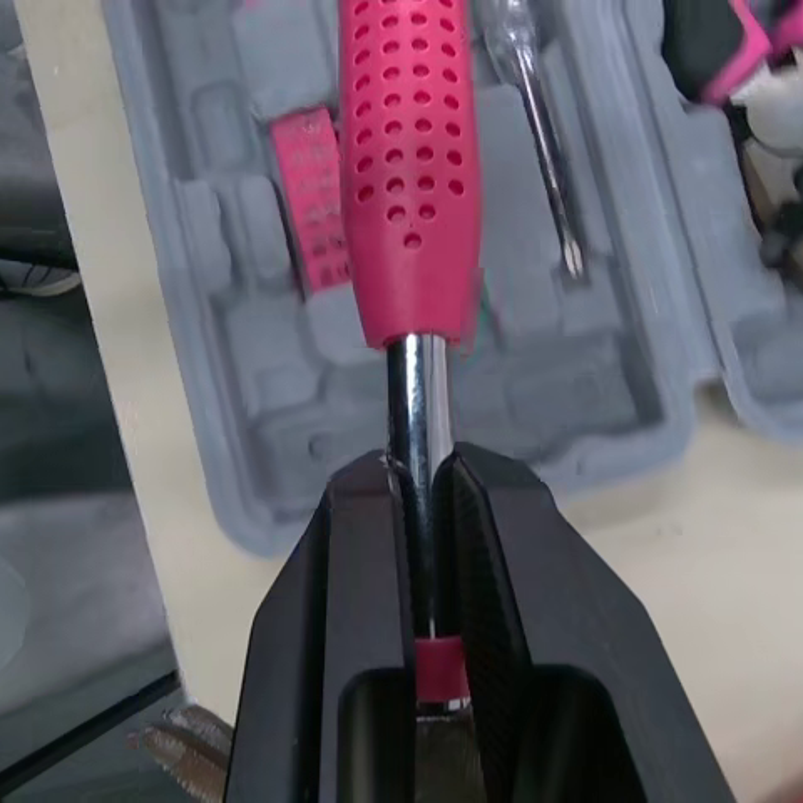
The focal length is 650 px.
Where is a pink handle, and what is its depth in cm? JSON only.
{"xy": [410, 158], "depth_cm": 10.1}
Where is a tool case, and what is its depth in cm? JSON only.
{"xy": [577, 380], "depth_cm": 15.6}
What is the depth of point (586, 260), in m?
0.15
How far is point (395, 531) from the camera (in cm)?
7.1
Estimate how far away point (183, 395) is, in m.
0.18
